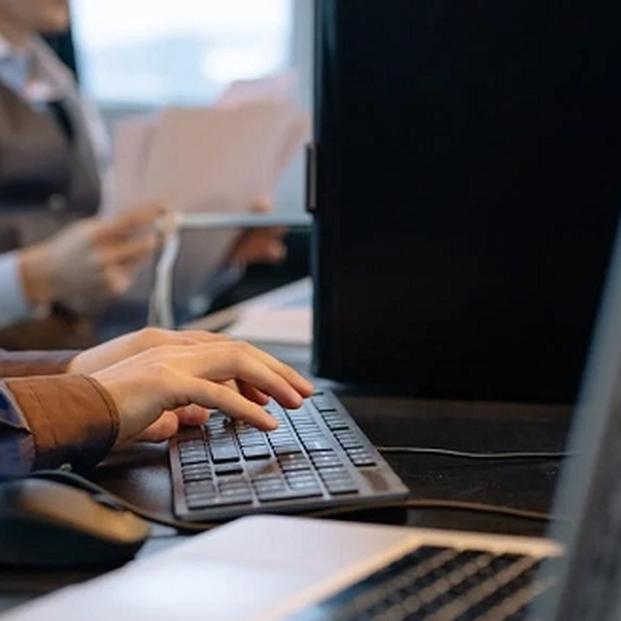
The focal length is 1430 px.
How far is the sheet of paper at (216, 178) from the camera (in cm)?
210.9
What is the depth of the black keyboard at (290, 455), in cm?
89.5
